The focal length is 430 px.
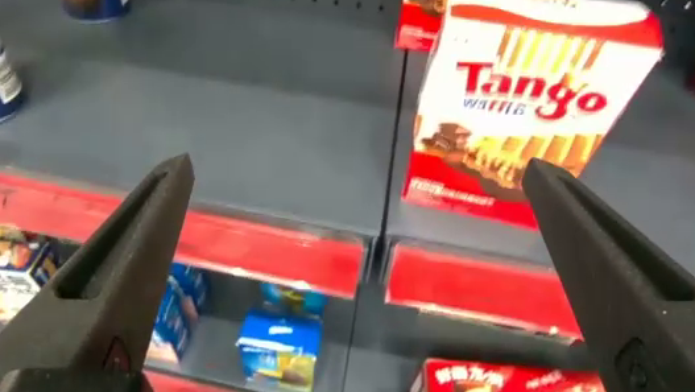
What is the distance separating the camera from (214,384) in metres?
0.613

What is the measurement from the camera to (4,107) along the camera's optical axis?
32.4 centimetres

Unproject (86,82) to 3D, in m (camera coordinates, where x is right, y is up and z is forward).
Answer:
(-0.233, 0.101, 0.371)

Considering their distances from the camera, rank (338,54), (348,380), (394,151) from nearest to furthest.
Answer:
(394,151)
(338,54)
(348,380)

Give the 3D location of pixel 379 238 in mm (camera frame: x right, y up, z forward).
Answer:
(22, -29, 301)

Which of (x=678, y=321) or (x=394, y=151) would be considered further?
(x=394, y=151)

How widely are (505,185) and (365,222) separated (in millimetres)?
96

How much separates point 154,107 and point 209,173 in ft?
0.312

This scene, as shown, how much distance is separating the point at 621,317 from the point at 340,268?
22.4 centimetres

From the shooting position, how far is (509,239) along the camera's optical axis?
30.5 centimetres

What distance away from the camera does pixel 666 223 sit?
32.1 centimetres

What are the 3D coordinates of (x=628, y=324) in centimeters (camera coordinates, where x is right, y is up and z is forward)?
(5.3, -2.4, 8.4)

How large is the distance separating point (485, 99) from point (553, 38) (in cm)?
4.6

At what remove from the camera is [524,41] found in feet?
0.704

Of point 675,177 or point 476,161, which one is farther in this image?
point 675,177

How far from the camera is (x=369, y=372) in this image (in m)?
0.640

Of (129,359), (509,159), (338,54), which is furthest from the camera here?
(338,54)

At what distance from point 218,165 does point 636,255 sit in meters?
0.281

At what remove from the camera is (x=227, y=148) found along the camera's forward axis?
33.4 cm

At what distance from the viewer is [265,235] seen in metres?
0.293

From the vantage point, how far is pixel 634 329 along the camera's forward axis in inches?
3.24

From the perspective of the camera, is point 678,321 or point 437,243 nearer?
point 678,321

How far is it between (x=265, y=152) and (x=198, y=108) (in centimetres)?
8.0
